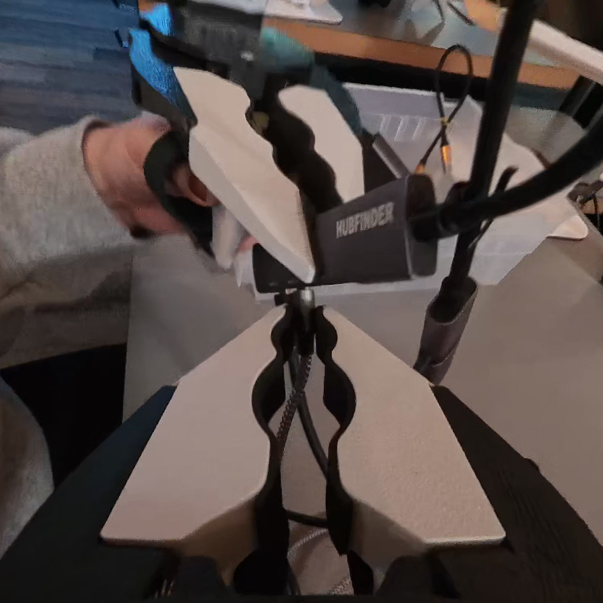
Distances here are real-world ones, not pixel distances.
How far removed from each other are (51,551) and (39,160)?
0.237 meters

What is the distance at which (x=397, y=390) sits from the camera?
0.306ft

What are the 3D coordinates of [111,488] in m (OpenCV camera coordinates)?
(-0.033, 0.033, 0.069)

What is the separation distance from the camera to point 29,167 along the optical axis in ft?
0.785

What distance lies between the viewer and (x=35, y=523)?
2.50 inches

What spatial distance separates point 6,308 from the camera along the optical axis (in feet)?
0.909

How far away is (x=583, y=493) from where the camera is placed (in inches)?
11.69

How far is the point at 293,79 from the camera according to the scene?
19.1cm

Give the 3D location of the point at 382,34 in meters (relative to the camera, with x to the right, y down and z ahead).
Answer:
(0.126, -0.408, 0.691)

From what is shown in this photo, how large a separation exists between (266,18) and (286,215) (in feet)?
2.083

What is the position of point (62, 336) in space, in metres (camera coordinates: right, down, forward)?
(-0.627, 0.101, 1.081)

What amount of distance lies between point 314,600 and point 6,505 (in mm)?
305

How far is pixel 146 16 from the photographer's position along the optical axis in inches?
7.28

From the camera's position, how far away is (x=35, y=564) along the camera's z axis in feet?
0.188

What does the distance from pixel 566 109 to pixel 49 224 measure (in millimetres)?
934

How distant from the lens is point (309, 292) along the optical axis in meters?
0.139
